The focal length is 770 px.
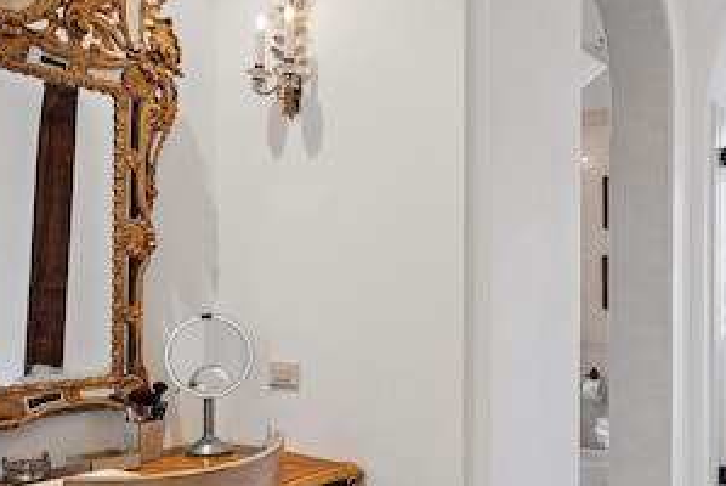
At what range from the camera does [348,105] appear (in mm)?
2277

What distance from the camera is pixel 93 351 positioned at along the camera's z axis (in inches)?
91.1

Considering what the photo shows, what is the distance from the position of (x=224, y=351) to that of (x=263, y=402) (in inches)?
9.8

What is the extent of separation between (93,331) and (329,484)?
2.68 ft

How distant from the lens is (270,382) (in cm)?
242

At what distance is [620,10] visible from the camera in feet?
10.8

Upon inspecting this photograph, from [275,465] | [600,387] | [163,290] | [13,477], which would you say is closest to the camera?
[275,465]

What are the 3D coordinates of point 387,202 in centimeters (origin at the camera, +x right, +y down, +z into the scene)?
(8, -11, 216)

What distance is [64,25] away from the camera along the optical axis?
7.50 feet

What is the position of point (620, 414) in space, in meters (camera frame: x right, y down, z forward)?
(1.16, 0.77, 3.32)

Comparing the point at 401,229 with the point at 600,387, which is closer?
the point at 401,229

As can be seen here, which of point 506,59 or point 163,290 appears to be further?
point 163,290

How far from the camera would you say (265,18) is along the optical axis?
2.39 metres

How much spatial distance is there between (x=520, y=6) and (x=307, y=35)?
0.64 m

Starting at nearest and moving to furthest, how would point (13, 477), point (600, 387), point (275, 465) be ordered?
point (275, 465) → point (13, 477) → point (600, 387)

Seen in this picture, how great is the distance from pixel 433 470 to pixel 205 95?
1415mm

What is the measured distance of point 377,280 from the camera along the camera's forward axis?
2.17 metres

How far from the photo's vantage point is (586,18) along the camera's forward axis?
4.00m

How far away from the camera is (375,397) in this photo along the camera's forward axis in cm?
215

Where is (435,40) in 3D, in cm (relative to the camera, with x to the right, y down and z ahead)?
(20, -52, 207)

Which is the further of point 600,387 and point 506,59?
point 600,387

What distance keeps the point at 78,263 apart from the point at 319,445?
0.84 m

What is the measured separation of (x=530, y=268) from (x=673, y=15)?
177cm
